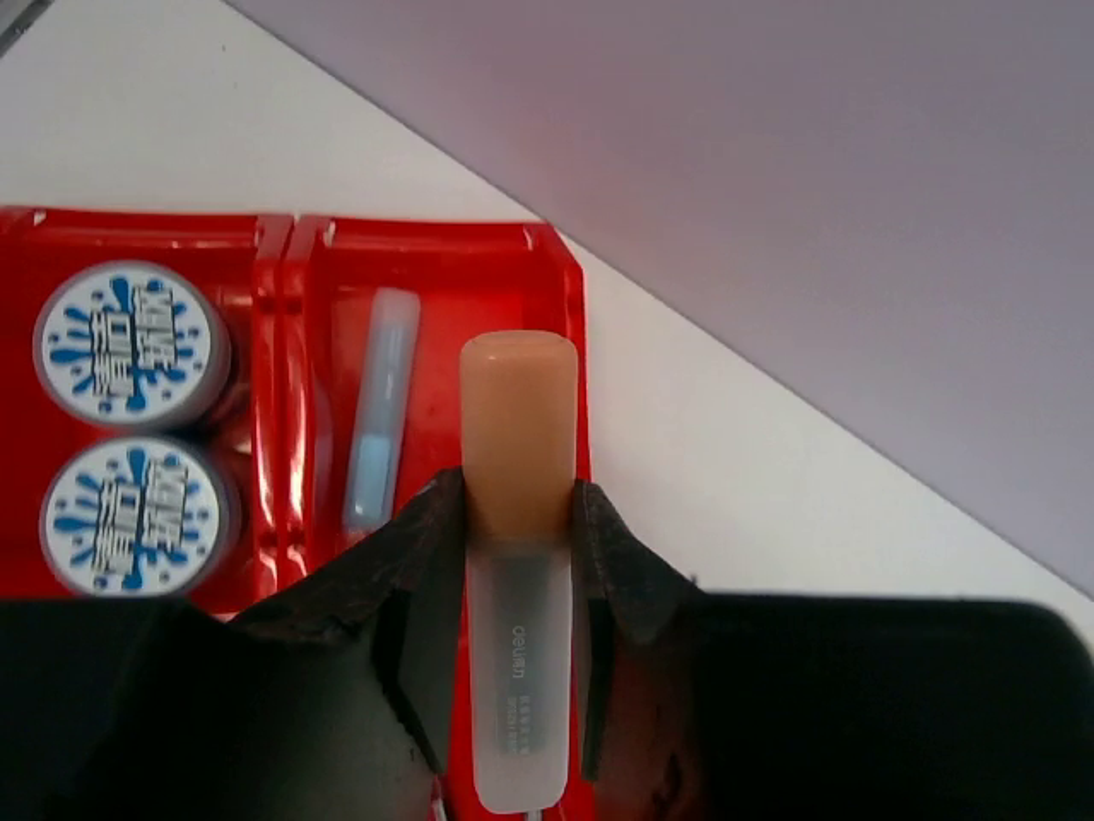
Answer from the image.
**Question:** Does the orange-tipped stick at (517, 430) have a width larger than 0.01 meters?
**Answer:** yes

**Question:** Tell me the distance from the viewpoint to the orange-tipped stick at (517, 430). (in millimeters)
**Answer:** 137 millimeters

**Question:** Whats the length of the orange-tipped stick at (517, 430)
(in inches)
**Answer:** 1.8 inches

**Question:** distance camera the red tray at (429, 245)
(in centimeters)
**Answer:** 30.8 centimeters

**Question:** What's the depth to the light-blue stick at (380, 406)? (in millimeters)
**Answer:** 320 millimeters

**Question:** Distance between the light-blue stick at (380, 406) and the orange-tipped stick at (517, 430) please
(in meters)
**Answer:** 0.197 meters

